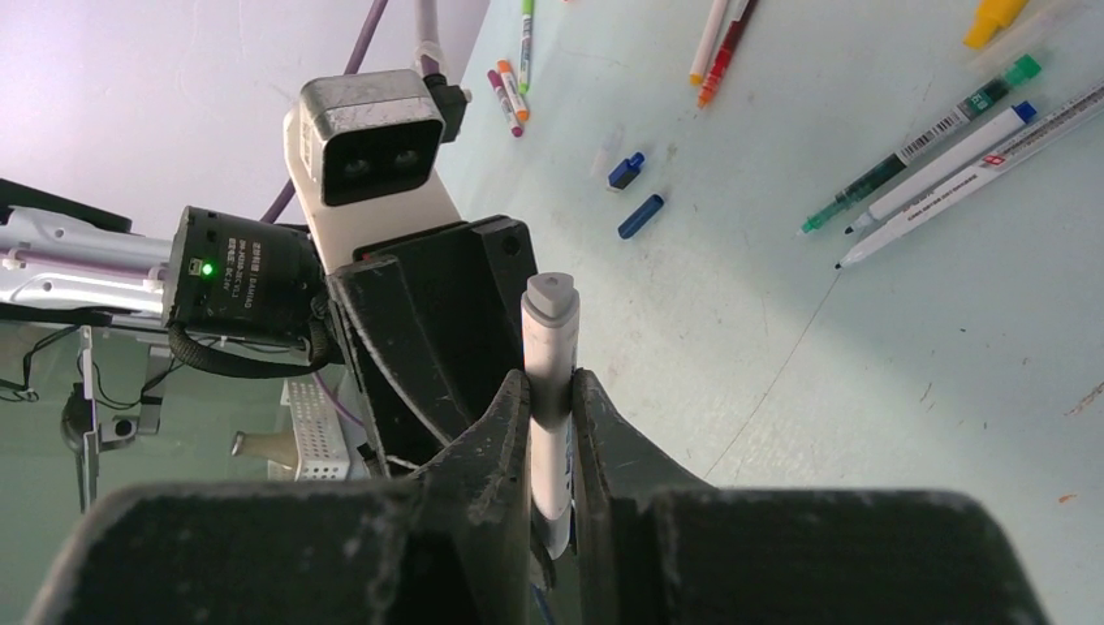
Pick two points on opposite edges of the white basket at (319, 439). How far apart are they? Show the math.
Physical size ≈ 7.6 cm
Opposite edges: (295, 431), (340, 427)
Apparent size = √((340 - 295)² + (431 - 427)²) = 45 px
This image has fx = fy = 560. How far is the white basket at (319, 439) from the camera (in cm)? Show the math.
Distance = focal length · physical size / apparent size = 560 · 7.6 / 45 = 94.6 cm
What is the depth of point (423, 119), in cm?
18.6
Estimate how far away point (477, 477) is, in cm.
8.0
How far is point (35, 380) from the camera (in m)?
0.90
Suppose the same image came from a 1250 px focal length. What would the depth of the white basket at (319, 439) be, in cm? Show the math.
Distance = focal length · physical size / apparent size = 1250 · 7.6 / 45 = 211.1 cm
